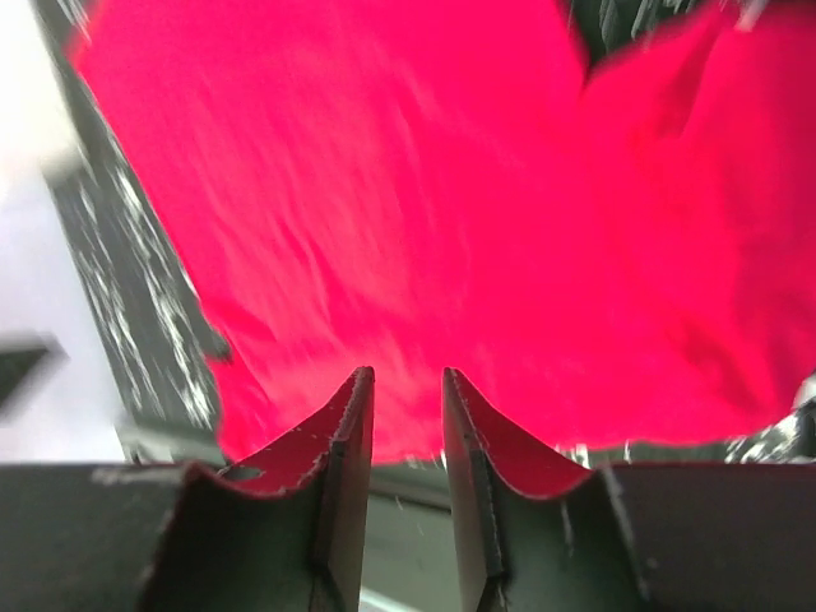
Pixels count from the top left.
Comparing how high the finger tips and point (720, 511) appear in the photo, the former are higher.
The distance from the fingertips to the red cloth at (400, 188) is 215 millimeters.
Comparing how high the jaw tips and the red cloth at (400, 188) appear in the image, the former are lower.
